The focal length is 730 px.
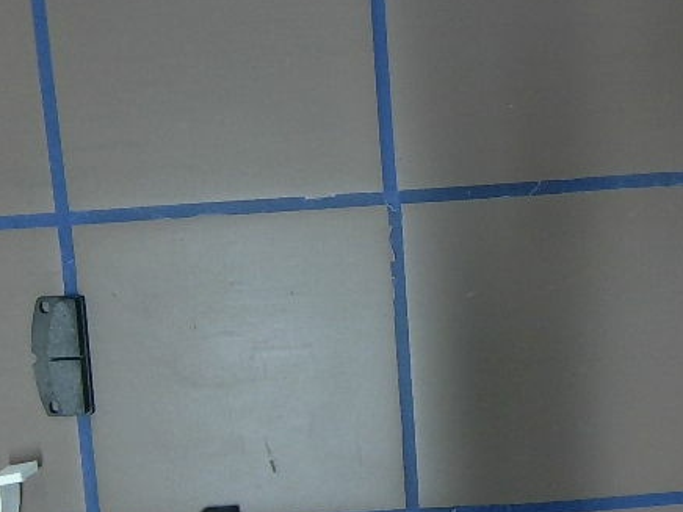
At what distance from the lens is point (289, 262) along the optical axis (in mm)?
531

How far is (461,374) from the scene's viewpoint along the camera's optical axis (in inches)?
20.77

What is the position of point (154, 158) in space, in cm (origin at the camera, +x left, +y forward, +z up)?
(13.3, 53.2, 6.9)

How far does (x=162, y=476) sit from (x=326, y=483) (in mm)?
123

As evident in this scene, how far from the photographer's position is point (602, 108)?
19.75 inches

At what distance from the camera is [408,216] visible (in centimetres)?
52.0

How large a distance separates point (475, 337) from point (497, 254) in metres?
0.063

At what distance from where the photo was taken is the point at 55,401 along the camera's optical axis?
0.547m

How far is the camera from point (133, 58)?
0.527 m

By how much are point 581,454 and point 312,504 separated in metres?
0.204

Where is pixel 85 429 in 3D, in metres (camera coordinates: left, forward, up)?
(0.189, 0.556, -0.129)

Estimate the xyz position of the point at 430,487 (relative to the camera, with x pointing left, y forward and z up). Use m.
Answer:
(-0.066, 0.537, -0.173)

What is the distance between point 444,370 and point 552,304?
0.092 meters

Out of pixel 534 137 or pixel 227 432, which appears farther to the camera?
pixel 227 432

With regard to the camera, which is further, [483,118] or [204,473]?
[204,473]

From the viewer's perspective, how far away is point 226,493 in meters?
0.551

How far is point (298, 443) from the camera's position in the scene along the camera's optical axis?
0.543m

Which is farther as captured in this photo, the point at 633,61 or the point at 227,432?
the point at 227,432

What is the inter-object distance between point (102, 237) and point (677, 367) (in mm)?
429

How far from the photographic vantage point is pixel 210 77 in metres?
0.523

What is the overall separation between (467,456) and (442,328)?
0.323 feet
